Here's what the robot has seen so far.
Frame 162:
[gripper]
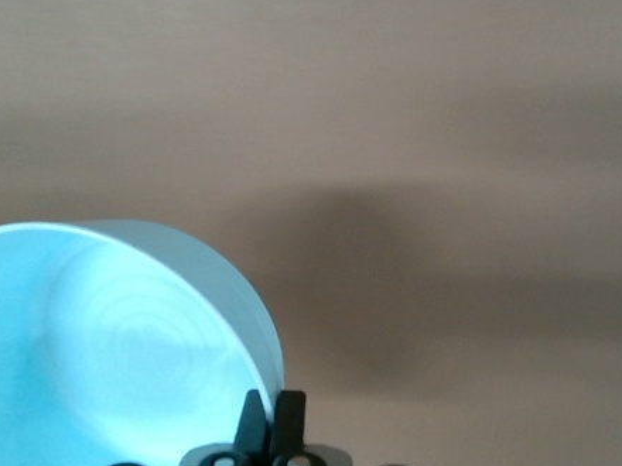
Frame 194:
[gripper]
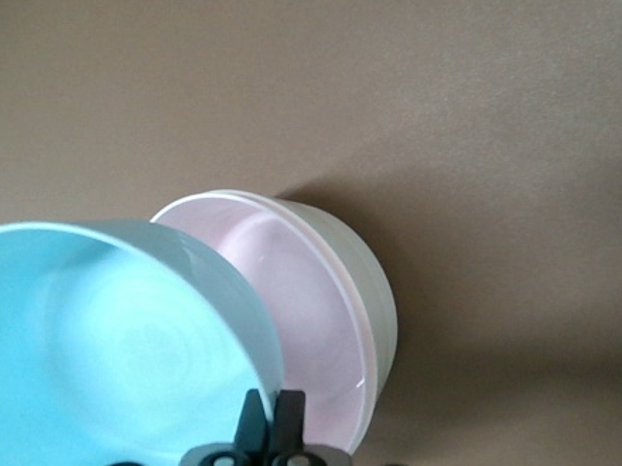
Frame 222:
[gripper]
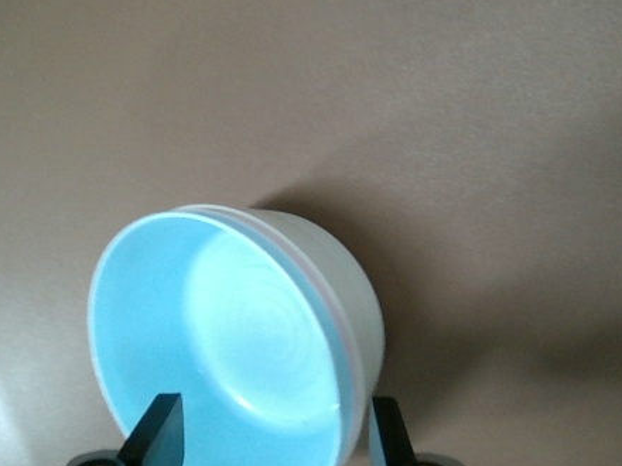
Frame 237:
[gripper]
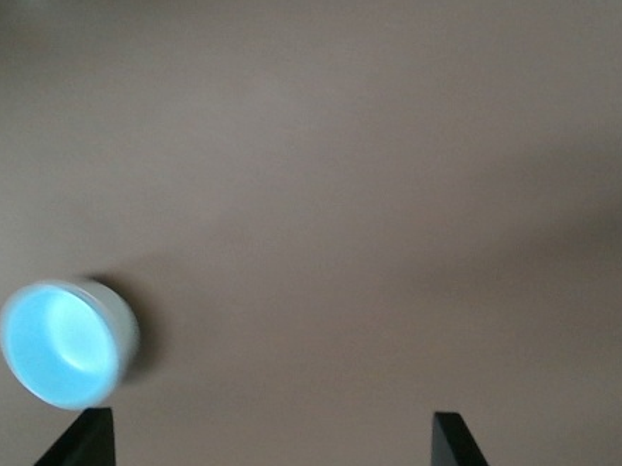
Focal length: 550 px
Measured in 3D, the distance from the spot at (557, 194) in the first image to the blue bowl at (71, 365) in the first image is 9 in.
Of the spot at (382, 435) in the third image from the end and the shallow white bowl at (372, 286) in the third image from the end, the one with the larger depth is the spot at (382, 435) in the third image from the end.
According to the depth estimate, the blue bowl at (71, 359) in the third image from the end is 8 in from the camera.
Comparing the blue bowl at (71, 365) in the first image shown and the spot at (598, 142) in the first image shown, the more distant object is the spot at (598, 142) in the first image shown.
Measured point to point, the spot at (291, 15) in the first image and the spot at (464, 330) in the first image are 7 in apart.
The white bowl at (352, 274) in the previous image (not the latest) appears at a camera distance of 8 in.
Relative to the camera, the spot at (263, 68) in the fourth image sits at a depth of 19 in.
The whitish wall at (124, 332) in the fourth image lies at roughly 21 in from the camera.
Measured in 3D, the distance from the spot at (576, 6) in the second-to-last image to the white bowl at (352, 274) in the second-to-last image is 5 in.
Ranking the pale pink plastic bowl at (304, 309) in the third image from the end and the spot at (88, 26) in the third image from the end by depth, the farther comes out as the spot at (88, 26) in the third image from the end.
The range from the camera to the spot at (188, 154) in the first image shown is 11 in.
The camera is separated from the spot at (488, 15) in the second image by 7 in.
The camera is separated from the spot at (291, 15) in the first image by 10 in.
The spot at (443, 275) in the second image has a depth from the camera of 8 in.
